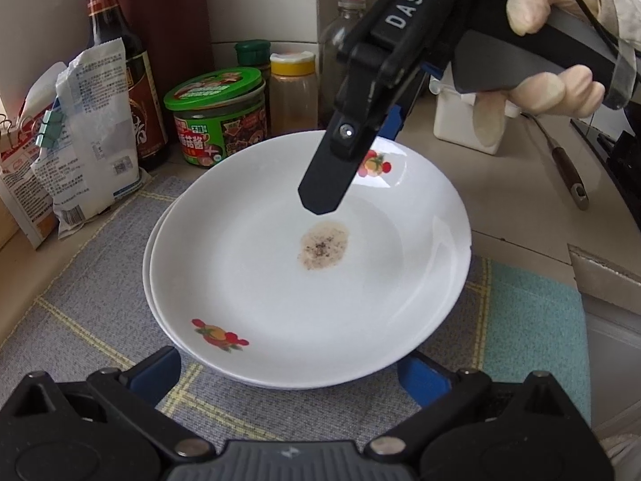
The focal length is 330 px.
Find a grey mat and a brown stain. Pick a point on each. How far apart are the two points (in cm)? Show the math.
Grey mat: at (84, 319), depth ≈ 20.5 cm
Brown stain: at (324, 247), depth ≈ 19.7 cm
Difference in the image plane ≈ 17.5 cm
Depth difference = 20.5 − 19.7 = 0.8 cm
Distance = √(difference in the image plane² + depth difference²) = √(17.5² + 0.8²) = 17.5 cm
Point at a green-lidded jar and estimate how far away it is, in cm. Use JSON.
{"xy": [216, 118], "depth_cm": 27.7}
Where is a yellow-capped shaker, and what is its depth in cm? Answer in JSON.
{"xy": [294, 91], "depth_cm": 31.1}
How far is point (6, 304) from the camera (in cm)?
21.6
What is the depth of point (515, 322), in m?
0.19
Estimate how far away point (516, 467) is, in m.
0.04
